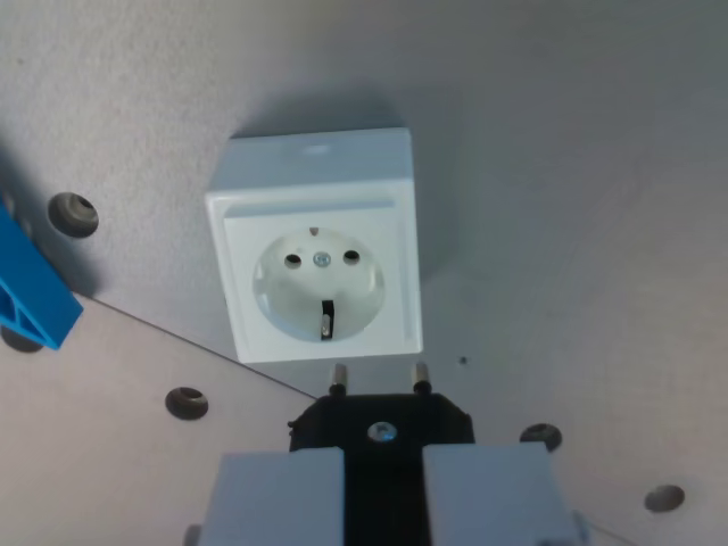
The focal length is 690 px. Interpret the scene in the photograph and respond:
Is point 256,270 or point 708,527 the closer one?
point 256,270

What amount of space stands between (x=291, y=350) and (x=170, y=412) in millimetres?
99

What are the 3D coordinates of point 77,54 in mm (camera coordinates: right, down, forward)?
(-91, -68, 221)

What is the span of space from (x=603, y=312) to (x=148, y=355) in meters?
0.18

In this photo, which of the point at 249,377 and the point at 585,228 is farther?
the point at 249,377

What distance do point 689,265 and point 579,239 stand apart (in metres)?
0.04

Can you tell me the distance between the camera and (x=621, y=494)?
0.31 m

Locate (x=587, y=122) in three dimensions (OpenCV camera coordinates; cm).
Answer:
(7.4, -4.9, 23.1)

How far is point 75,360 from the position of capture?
0.28 meters

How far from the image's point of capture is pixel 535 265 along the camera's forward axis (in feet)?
0.84

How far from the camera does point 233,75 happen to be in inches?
8.82

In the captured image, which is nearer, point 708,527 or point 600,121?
point 600,121

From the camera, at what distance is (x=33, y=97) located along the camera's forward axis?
22.8cm

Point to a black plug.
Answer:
(380, 423)

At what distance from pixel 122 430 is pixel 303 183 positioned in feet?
0.53

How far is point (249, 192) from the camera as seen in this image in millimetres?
196

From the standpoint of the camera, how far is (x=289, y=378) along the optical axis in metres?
0.28

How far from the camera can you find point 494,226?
0.818 ft
